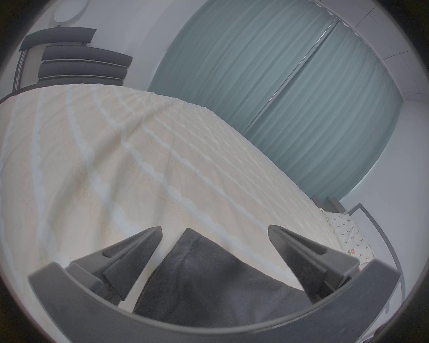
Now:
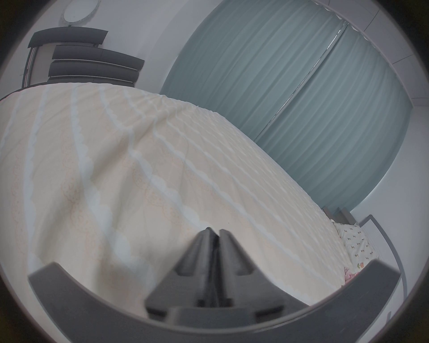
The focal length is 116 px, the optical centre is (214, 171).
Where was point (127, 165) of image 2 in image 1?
[121, 154]
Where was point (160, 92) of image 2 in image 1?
[148, 88]
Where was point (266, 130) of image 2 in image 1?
[254, 124]
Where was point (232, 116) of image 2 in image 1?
[221, 110]
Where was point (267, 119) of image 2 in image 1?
[255, 112]
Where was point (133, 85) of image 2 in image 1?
[122, 82]
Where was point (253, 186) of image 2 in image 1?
[235, 173]
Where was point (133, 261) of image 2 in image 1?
[126, 225]
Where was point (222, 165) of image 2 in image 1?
[205, 155]
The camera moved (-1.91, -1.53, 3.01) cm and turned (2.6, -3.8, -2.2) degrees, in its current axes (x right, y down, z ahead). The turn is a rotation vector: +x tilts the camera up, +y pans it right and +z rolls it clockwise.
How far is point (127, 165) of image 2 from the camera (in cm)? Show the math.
Match in image 1: (121, 154)
Lens distortion: too large to triangulate
Depth by eye: about 12.0 cm
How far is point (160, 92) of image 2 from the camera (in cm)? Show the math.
Match in image 1: (148, 88)
Lens distortion: too large to triangulate
Depth by eye: about 162.5 cm
